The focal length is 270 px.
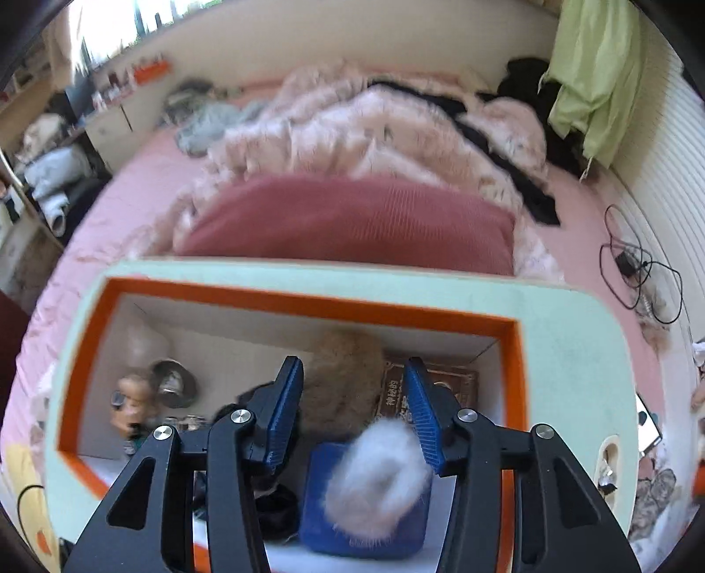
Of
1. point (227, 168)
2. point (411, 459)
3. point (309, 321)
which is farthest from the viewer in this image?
point (227, 168)

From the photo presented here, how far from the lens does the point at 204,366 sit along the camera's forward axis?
0.520 feet

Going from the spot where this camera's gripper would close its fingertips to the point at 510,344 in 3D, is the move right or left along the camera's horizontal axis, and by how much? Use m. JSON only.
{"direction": "right", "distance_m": 0.070}

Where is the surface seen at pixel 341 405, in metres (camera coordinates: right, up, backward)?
(-0.005, -0.052, -0.121)

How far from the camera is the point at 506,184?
355 millimetres

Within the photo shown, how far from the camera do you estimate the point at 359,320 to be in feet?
0.39

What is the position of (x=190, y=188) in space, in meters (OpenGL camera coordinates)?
(-0.328, 0.219, -0.453)

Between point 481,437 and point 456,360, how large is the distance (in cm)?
7.9

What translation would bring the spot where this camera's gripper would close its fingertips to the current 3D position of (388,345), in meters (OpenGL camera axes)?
(0.018, 0.011, -0.006)

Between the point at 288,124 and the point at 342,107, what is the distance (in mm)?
114

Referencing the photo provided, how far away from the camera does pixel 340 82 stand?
25.03 inches

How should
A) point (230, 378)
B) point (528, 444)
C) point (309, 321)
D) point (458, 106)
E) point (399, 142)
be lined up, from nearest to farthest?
point (528, 444), point (309, 321), point (230, 378), point (399, 142), point (458, 106)

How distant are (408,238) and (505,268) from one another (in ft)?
0.33

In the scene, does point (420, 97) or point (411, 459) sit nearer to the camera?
point (411, 459)

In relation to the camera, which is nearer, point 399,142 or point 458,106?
point 399,142

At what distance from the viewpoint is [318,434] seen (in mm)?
121

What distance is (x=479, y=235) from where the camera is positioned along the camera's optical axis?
23.2 cm

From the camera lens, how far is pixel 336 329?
129 mm

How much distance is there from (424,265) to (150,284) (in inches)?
7.54

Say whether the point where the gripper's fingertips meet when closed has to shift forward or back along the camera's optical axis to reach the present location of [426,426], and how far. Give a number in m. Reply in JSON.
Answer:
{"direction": "back", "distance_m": 0.049}

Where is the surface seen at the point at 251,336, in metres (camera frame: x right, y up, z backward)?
(-0.061, -0.025, -0.157)

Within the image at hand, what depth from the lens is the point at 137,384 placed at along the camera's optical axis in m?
0.12

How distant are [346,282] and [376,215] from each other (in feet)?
0.24

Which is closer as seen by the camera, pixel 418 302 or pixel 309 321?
pixel 309 321

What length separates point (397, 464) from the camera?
3.18 inches

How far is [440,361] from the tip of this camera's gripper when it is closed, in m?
0.05

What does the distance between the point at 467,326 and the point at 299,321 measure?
0.257ft
